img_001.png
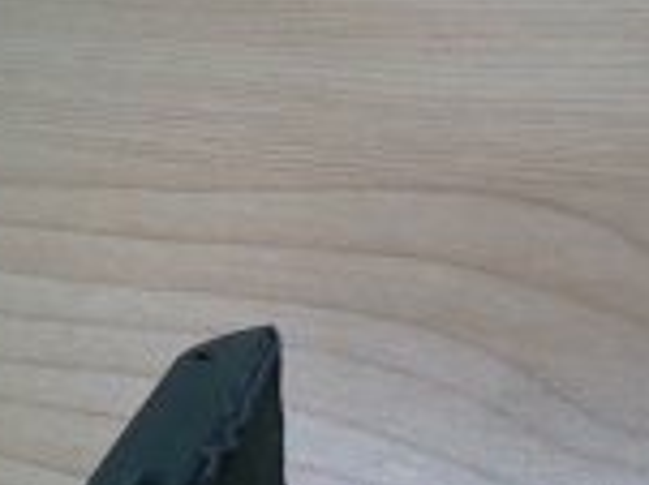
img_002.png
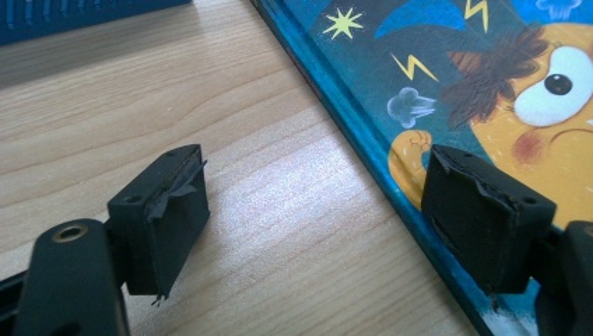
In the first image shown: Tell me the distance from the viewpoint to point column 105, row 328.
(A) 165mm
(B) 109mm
(A) 165mm
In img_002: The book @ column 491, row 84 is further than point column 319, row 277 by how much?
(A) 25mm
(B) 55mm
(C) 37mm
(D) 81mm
(A) 25mm
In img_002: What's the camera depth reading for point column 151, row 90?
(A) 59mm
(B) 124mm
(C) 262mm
(B) 124mm
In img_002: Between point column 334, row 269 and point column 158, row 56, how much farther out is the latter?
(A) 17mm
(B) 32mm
(B) 32mm
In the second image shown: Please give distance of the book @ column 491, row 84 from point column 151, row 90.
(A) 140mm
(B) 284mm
(A) 140mm
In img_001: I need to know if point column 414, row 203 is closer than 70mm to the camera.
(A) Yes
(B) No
(B) No
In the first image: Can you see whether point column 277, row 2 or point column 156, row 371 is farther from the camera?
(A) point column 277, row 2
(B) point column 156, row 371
(A) point column 277, row 2
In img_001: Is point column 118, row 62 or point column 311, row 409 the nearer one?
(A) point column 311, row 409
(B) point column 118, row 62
(A) point column 311, row 409
